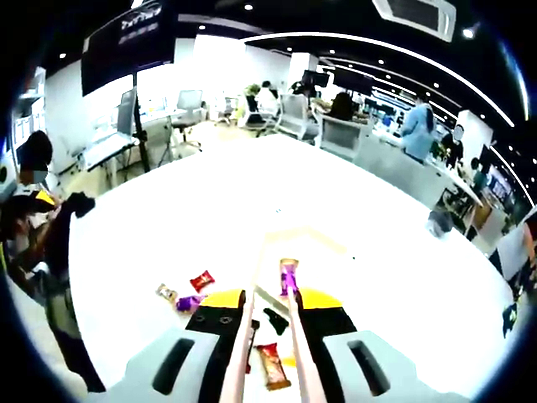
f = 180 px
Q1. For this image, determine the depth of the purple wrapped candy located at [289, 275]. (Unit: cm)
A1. Approximately 30.6 cm.

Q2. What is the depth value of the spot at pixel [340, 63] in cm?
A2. Approximately 461.2 cm.

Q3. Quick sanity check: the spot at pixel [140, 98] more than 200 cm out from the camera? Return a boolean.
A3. True

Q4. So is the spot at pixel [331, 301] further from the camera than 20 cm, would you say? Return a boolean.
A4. False

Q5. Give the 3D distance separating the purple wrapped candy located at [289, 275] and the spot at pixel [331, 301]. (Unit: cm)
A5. Approximately 23.2 cm.

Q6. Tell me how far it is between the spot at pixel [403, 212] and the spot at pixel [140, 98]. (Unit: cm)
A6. Approximately 505.4 cm.

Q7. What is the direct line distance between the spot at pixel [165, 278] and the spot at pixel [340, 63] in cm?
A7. Approximately 753.5 cm.

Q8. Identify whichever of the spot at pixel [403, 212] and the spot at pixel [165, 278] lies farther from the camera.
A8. The spot at pixel [403, 212].

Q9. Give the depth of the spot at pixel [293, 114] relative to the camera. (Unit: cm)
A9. Approximately 200.2 cm.

